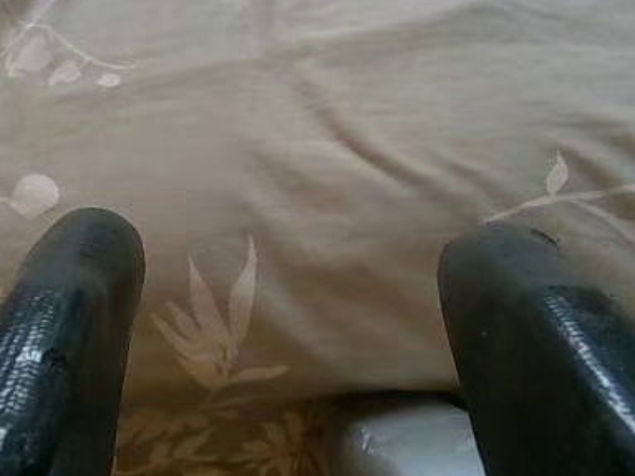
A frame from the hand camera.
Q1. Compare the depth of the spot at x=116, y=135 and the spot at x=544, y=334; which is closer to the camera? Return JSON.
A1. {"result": "spot at x=544, y=334"}

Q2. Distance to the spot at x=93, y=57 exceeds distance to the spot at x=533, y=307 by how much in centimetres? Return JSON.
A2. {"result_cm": 23.0}

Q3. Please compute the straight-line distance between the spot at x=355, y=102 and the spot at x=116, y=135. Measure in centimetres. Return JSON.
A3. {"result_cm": 10.8}

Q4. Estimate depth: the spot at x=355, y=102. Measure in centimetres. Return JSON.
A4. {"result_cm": 30.2}

